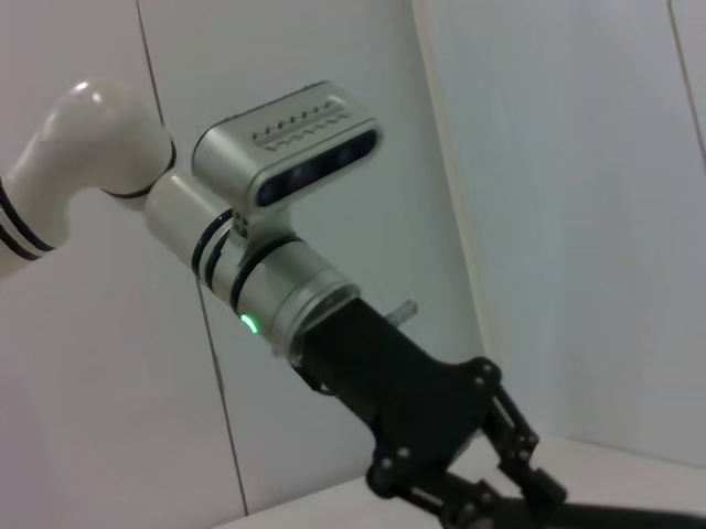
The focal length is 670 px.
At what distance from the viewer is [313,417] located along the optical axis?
83.2 cm

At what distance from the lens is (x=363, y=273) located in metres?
0.85

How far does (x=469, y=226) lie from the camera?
0.88 m

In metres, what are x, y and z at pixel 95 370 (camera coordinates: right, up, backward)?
(-0.289, -0.115, -0.735)

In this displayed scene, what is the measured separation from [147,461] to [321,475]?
0.695 feet

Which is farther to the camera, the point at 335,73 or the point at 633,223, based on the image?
the point at 335,73

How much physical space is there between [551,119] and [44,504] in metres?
0.68

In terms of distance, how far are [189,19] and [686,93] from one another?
52.8 centimetres

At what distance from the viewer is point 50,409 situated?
719 mm

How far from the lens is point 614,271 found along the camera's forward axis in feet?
2.27

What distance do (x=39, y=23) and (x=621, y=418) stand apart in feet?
2.47

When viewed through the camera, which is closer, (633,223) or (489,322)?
(633,223)

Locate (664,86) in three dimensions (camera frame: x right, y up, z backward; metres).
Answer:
(0.270, 0.160, -0.598)

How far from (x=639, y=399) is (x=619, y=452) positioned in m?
0.08

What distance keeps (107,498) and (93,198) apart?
1.082ft

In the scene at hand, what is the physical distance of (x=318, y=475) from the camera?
0.84 m

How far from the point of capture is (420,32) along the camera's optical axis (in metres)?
0.89

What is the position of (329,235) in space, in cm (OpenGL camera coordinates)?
(-3.9, 3.9, -83.5)

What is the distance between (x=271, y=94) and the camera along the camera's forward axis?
0.81m

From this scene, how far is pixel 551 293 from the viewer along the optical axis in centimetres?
78.0

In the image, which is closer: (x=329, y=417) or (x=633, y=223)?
(x=633, y=223)
